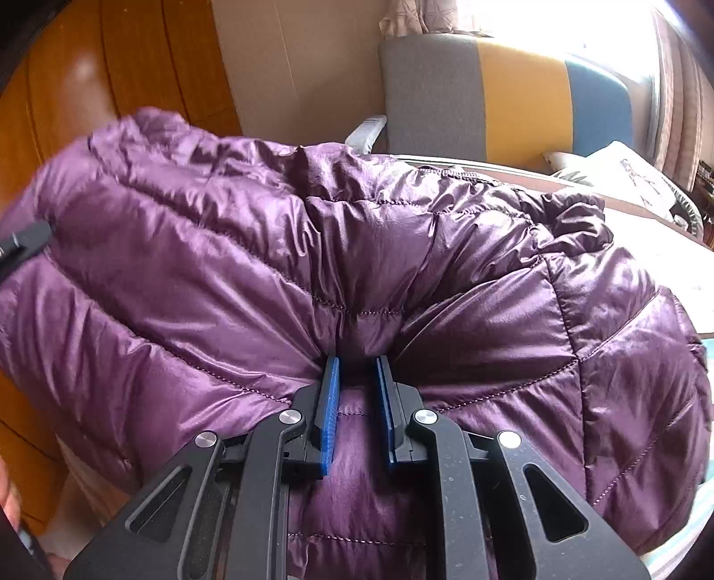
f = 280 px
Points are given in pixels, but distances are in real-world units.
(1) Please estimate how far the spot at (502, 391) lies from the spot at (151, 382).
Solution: Approximately 0.147 m.
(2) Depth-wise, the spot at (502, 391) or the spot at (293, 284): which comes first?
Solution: The spot at (502, 391).
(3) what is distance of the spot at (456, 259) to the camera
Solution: Approximately 0.125 m.
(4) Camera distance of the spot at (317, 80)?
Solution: Approximately 1.049 m.
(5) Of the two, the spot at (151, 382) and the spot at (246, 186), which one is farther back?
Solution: The spot at (246, 186).
